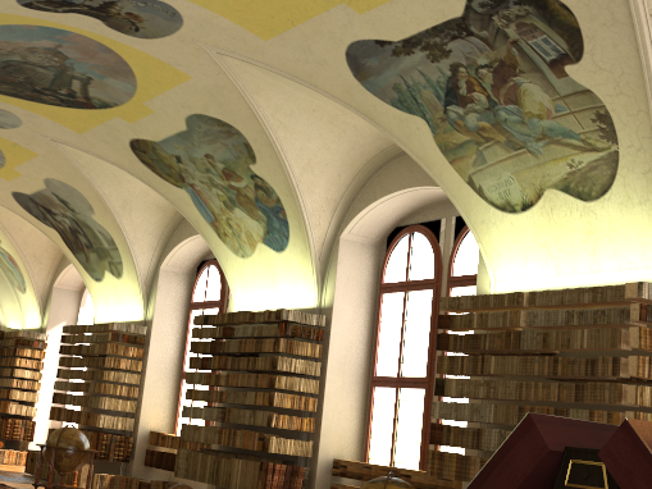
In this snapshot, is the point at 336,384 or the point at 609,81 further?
the point at 336,384

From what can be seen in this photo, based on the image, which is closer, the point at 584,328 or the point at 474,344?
the point at 584,328

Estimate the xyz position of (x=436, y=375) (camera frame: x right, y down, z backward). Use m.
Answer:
(1.76, 2.11, -18.82)

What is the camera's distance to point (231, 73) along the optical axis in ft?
57.8

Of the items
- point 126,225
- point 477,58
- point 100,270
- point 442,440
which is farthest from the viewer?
point 100,270

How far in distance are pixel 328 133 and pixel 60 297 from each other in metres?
17.1

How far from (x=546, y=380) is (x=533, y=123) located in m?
3.36

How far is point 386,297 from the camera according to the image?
66.8 feet

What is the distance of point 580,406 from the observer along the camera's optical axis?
14642 millimetres

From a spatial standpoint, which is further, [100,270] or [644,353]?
[100,270]

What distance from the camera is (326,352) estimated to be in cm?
2004

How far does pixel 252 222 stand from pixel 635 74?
9.84m

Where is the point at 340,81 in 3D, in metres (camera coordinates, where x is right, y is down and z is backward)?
(0.20, -2.36, -16.39)

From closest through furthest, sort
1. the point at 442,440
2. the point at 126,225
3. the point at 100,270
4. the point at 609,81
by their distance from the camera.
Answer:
1. the point at 609,81
2. the point at 442,440
3. the point at 126,225
4. the point at 100,270

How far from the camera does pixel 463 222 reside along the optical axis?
1888 cm

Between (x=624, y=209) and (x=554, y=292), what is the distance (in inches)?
51.9

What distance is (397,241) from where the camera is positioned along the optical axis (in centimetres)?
2029

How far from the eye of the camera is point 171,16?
16.2 metres

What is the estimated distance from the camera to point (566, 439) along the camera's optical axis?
251 inches

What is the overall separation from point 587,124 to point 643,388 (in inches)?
127

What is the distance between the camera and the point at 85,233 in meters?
28.0

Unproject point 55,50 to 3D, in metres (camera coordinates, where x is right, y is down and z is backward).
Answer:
(-4.50, -3.23, -18.47)

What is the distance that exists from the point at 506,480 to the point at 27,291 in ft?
96.3
